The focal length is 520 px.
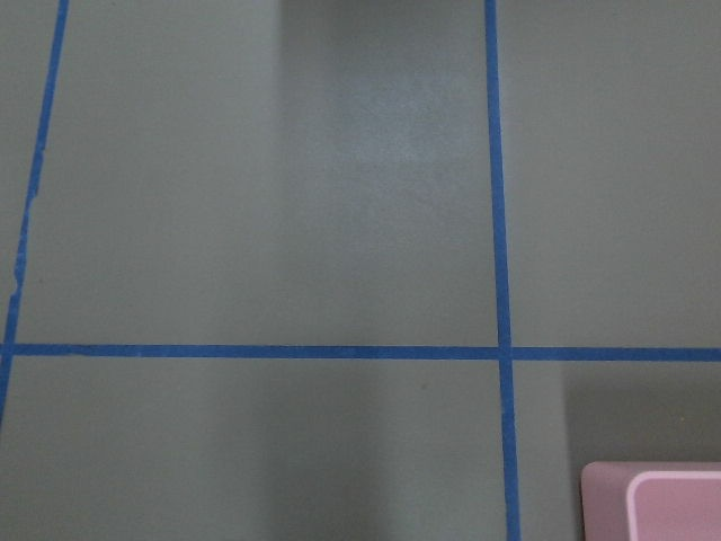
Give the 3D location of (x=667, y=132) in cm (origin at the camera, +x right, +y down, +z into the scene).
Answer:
(25.4, -11.3, 43.2)

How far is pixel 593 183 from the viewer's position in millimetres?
426

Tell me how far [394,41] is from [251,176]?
0.577 ft

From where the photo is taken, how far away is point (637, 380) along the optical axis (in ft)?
1.285

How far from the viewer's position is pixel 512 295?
41.1cm

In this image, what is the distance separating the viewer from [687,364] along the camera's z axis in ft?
1.285

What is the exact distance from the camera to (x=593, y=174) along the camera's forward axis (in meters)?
0.428

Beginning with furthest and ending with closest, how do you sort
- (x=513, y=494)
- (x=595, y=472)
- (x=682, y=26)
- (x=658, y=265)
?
(x=682, y=26) > (x=658, y=265) > (x=513, y=494) > (x=595, y=472)

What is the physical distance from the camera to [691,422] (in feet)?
1.256

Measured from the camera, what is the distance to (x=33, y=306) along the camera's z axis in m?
0.433

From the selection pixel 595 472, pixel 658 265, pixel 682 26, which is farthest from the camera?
pixel 682 26

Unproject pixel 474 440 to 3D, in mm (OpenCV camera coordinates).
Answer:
(84, 128, 390)

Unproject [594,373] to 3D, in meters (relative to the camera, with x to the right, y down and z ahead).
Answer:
(0.176, 0.079, 0.395)

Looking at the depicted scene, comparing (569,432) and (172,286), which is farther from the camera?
(172,286)

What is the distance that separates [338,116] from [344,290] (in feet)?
0.502

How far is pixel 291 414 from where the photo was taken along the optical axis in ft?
1.319

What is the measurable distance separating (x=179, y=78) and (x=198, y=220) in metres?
0.137

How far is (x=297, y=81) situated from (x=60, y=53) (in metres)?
0.228

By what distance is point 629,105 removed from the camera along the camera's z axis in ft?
1.439

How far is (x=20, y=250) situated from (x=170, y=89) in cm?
19.0

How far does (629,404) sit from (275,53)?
0.413m

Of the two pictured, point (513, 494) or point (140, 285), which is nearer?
point (513, 494)
